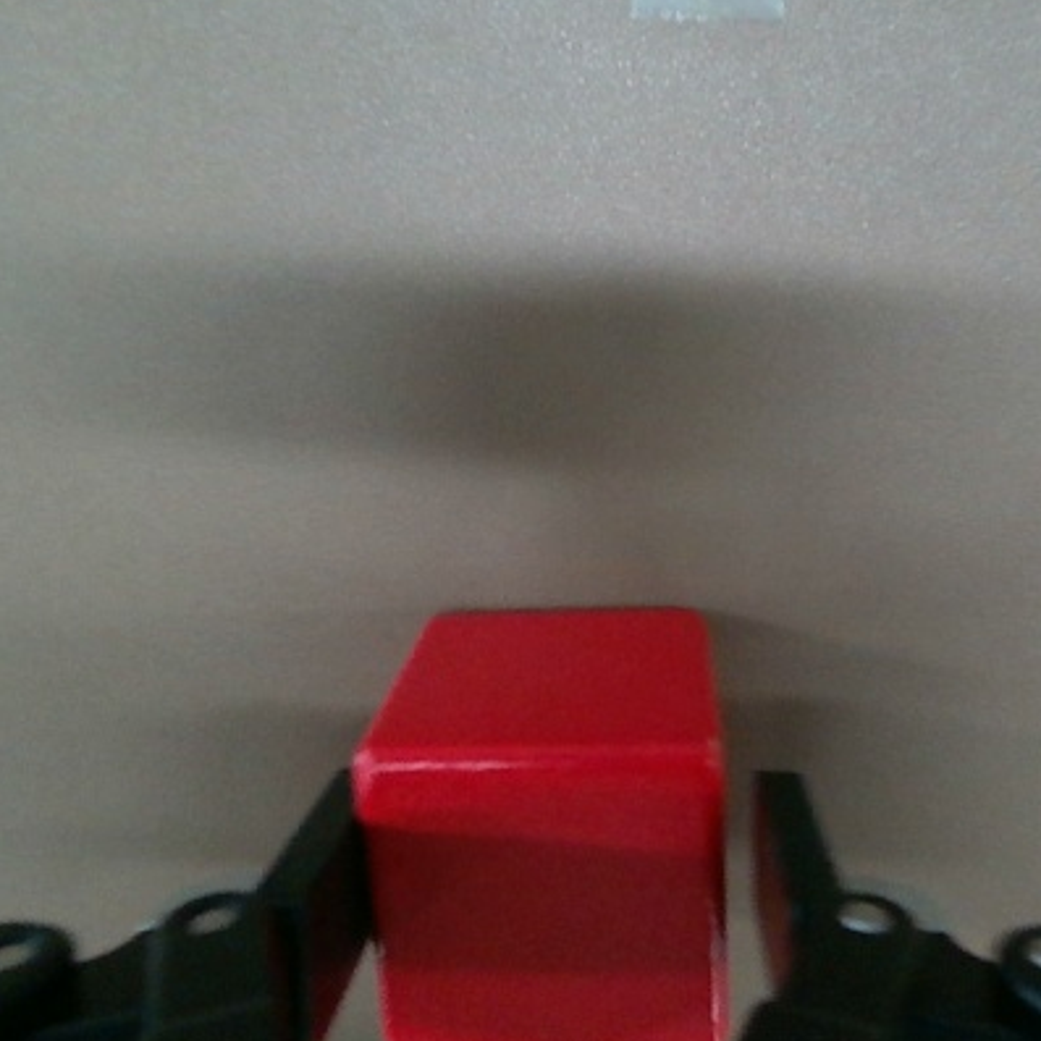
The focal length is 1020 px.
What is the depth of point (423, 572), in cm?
17.3
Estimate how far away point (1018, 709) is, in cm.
18.1
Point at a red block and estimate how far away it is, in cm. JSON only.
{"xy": [538, 761], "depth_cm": 13.4}
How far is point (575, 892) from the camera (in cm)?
13.6
